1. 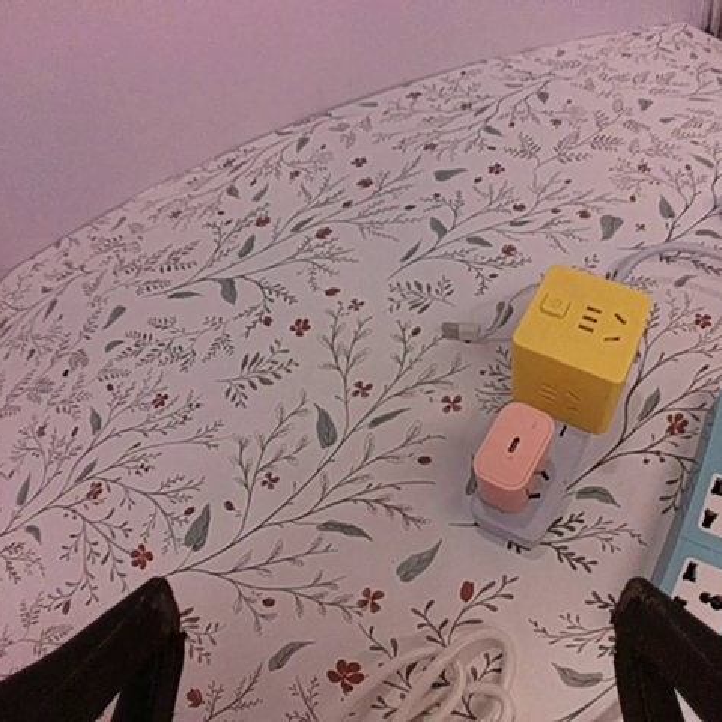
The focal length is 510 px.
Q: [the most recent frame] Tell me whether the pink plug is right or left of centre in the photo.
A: right
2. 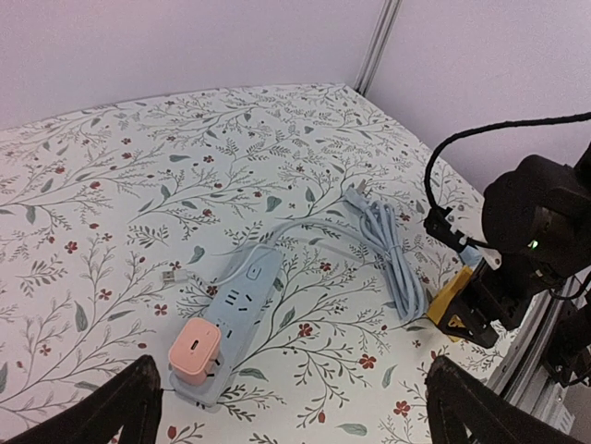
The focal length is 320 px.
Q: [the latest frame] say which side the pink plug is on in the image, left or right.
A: left
